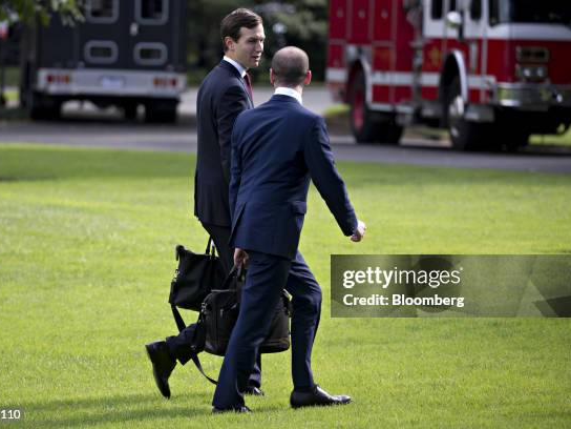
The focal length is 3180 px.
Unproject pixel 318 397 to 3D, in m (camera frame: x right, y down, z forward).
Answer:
(0.15, 0.82, 14.27)

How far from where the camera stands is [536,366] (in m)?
16.6

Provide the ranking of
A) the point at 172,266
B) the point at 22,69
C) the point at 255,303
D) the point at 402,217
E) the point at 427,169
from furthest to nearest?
the point at 22,69
the point at 427,169
the point at 402,217
the point at 172,266
the point at 255,303

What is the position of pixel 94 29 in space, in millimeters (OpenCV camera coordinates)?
(-3694, -3571, 61673)

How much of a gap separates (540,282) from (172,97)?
40.8m

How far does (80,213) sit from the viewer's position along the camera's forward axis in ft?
97.5

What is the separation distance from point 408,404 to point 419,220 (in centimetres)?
1481

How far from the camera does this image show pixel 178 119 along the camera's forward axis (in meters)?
71.1

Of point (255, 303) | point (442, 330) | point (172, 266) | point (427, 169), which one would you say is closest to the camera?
point (255, 303)

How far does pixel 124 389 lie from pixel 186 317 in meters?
5.15

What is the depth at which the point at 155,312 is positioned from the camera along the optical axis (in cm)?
2022

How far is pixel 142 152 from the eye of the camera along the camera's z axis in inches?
1853

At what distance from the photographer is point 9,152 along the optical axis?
46.0 meters

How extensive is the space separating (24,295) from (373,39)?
30474mm

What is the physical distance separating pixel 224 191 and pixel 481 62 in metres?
30.4

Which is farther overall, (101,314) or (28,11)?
(28,11)

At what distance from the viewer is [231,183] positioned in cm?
1416

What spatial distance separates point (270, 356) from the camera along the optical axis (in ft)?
57.5

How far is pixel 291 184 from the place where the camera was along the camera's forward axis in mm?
13672

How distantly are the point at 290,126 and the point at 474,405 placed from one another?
1.72 m

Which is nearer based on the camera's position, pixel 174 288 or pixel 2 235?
pixel 174 288

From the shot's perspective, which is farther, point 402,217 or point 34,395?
point 402,217

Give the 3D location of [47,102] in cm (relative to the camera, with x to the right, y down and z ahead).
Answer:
(-476, -224, 6364)
